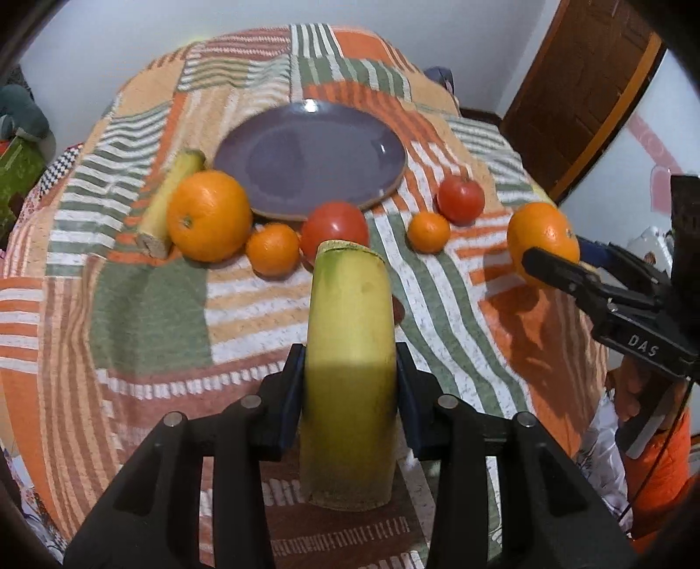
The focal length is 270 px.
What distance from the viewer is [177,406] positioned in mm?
128

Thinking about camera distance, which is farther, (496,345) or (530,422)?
(496,345)

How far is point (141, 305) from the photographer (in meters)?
0.158

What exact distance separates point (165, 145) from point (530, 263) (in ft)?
1.316

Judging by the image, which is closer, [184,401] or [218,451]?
[218,451]

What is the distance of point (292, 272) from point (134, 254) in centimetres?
14.9

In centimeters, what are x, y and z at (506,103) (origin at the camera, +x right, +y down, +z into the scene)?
(123.4, -142.1, 151.6)

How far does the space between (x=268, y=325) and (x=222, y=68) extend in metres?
0.442

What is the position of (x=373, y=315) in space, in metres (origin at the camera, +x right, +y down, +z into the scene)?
(0.009, 0.013, 0.107)

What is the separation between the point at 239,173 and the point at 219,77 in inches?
10.22

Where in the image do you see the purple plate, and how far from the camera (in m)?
[310, 164], 0.244 m

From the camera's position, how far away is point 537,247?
13.5 cm

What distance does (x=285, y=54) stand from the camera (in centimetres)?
35.0

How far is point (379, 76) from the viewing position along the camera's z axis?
0.370 meters

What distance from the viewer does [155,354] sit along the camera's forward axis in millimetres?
141

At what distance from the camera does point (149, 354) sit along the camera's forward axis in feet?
0.459

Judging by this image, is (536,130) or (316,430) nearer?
(316,430)

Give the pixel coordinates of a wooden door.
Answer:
[581, 87]

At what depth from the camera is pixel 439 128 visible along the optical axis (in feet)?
1.032
